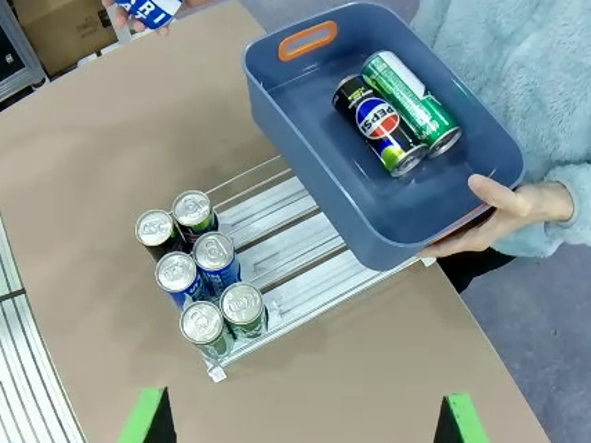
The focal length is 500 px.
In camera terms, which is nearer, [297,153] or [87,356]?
[297,153]

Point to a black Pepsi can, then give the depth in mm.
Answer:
(379, 126), 511 mm

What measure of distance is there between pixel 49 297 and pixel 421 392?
59.6 cm

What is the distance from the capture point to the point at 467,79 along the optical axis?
58.9 cm

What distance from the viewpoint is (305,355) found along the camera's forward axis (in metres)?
0.695

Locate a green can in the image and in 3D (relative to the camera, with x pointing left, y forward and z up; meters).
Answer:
(409, 100), at (-0.123, 0.522, 0.133)

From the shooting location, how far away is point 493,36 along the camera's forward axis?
1.755 ft

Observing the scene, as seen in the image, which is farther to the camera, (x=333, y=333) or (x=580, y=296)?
(x=580, y=296)

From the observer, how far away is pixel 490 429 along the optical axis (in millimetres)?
652

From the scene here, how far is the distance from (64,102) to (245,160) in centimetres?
39.2

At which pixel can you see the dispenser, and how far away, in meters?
(305, 238), 0.762 meters

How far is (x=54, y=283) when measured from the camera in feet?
2.409

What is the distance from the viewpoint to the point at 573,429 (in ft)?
4.914

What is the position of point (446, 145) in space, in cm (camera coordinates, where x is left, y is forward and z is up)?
(-16.7, 53.2, 8.6)

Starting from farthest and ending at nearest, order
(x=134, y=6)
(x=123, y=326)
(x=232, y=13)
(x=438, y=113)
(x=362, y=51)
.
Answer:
(x=232, y=13) > (x=123, y=326) > (x=362, y=51) > (x=438, y=113) > (x=134, y=6)

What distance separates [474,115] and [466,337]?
14.06 inches

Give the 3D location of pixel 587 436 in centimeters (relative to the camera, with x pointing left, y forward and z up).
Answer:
(-108.1, 148.5, -76.8)

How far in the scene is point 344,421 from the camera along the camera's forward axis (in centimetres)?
65.6

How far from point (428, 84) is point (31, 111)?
2.458ft

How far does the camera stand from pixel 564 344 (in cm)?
162.3

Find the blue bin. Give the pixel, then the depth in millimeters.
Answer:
[305,108], 574 millimeters
